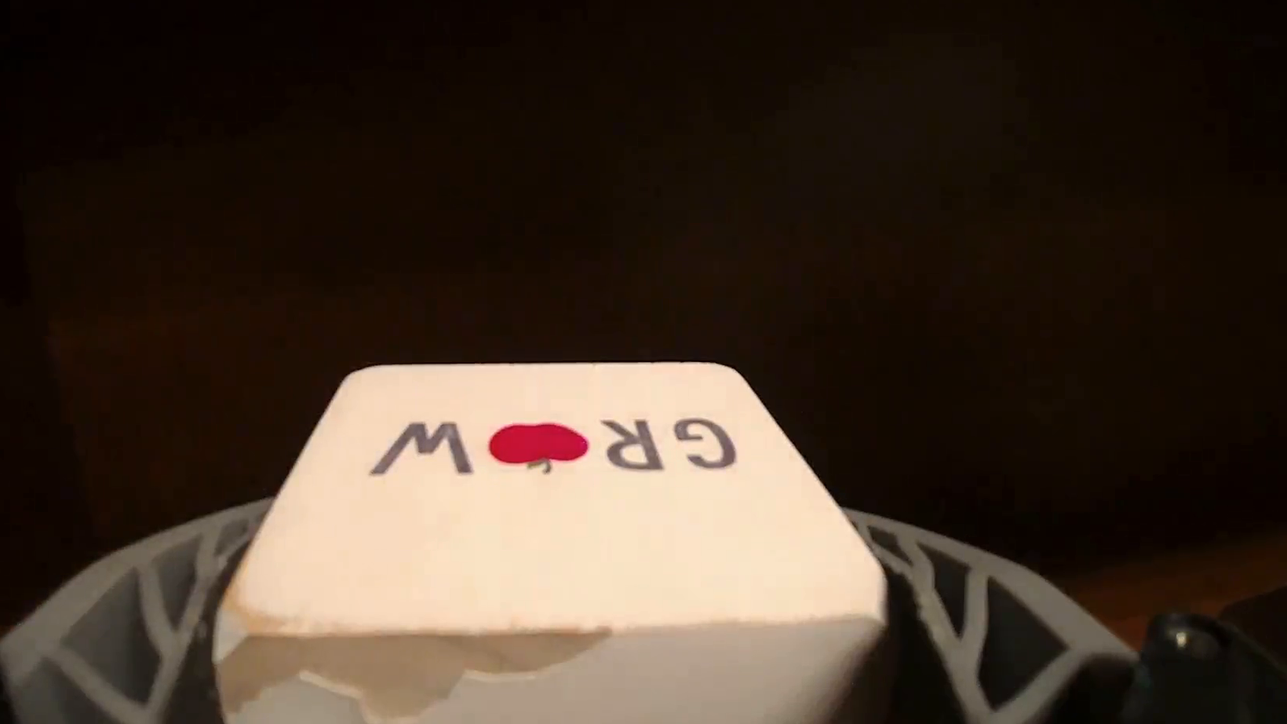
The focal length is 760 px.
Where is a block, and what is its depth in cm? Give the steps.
Pixel: (550, 674)
Edges: (221, 692), (887, 685)
Size in pixels = √((887 - 221)² + (692 - 685)²) = 666 px
Actual size ≈ 7.0 cm
Distance from the camera = focal length · actual size / size in pixels = 760 · 7.0 / 666 = 8.0 cm
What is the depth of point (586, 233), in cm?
35.5
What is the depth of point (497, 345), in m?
0.37
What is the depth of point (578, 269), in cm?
35.8
